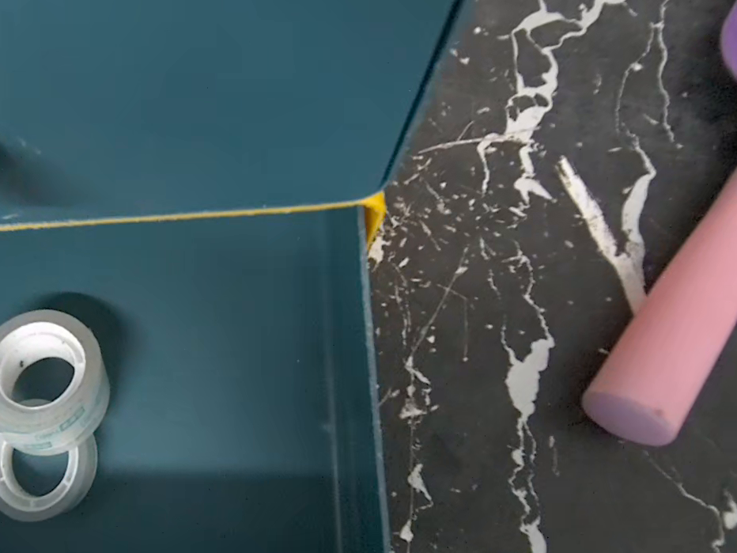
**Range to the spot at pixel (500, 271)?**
~230 mm

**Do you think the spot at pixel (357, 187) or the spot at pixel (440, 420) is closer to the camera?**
the spot at pixel (357, 187)

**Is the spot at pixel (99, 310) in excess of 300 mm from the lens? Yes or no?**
no

